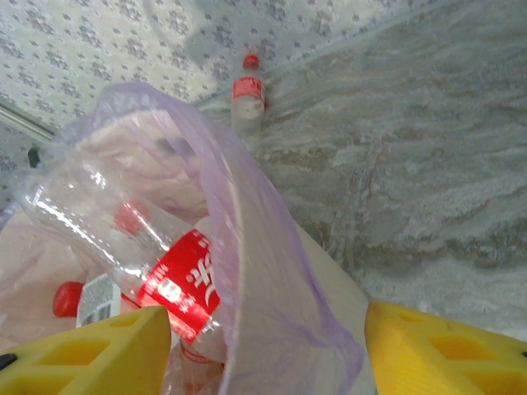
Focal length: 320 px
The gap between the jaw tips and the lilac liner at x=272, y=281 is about 0.032 m.
